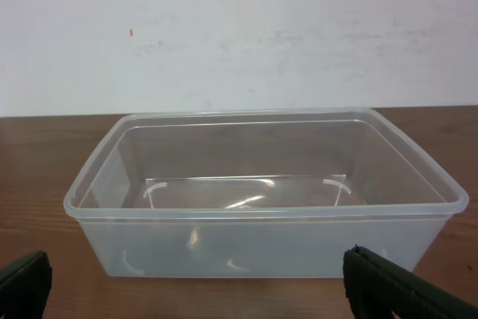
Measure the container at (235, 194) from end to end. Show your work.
Real size ~ 31.3 cm
Edges: (64, 200), (463, 189)
Apparent size = sqrt((463 - 64)**2 + (200 - 189)**2) = 399 px
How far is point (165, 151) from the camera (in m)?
0.40
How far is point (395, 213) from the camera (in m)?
0.21
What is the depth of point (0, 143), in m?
0.55
